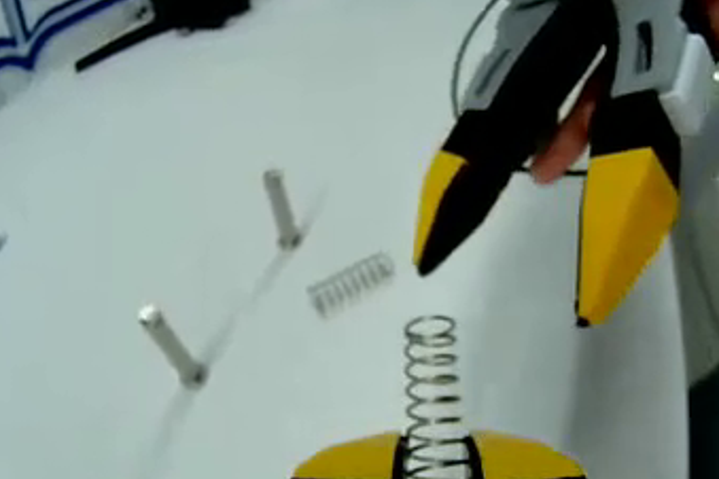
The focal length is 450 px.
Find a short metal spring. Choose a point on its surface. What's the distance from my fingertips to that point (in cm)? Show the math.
Where the fingertips would meet: pixel (438, 434), depth ≈ 11.6 cm
Short metal spring: pixel (340, 289), depth ≈ 27.1 cm
Forward = object depth − fingertip depth = 27.1 − 11.6 = 15.5 cm
Right of the fingertips ≈ -5.6 cm
Down from the fingertips ≈ -1.9 cm
Total distance = √(forward² + right² + down²) = √(15.5² + (-5.6)² + (-1.9)²) = 16.6 cm
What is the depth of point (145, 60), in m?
0.662
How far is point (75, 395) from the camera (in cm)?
20.3
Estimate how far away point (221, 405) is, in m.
0.210
